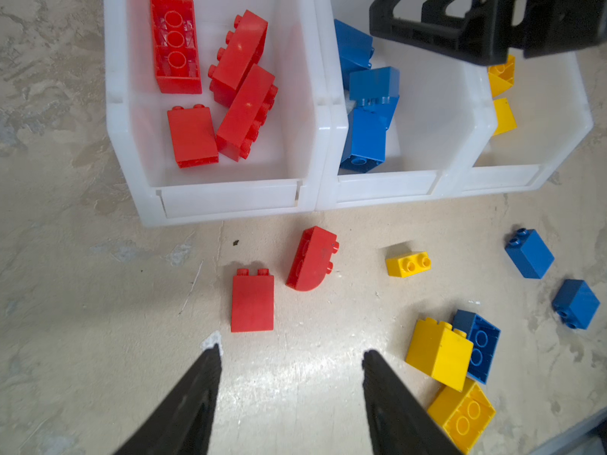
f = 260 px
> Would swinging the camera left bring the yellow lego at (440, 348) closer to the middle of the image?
no
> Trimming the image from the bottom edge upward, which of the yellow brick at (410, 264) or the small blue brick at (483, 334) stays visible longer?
the yellow brick
